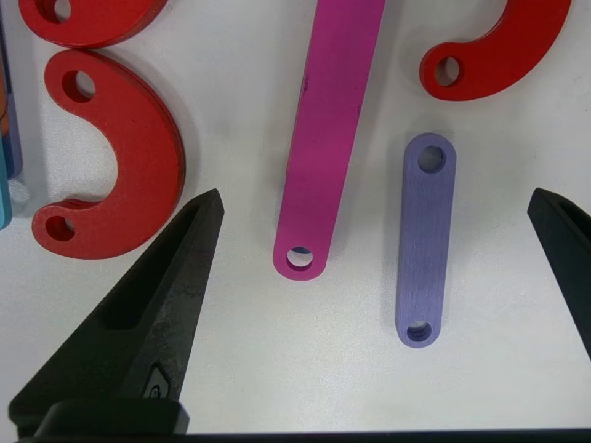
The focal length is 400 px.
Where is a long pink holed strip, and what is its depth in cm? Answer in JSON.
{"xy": [345, 29], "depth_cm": 12.0}
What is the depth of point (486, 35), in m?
0.128
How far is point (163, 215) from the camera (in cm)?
13.9
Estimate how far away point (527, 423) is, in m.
0.192
